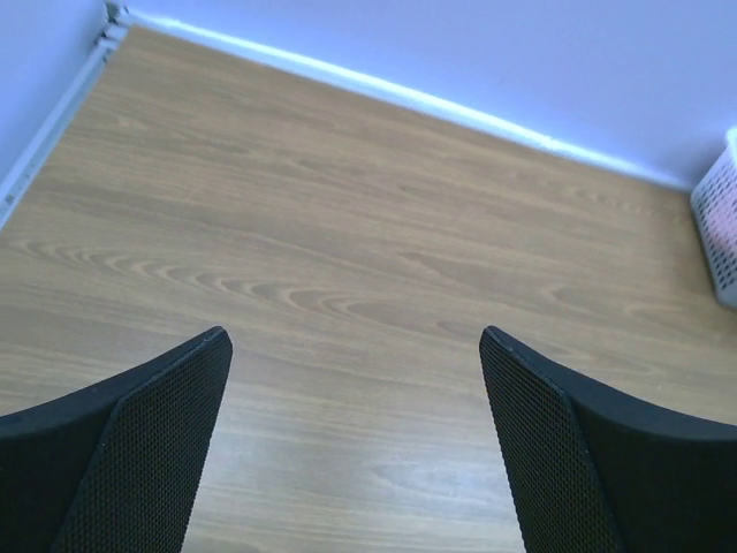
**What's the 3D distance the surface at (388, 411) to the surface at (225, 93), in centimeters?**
Around 40.6 centimeters, point to point.

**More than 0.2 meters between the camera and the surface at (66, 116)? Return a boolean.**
true

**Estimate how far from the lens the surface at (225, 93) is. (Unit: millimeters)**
The surface at (225, 93) sits about 529 millimeters away.

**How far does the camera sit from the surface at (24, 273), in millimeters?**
378 millimeters from the camera.

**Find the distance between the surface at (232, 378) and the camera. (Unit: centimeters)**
It's about 38.4 centimeters away.

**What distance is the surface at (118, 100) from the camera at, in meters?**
Roughly 0.483 meters.

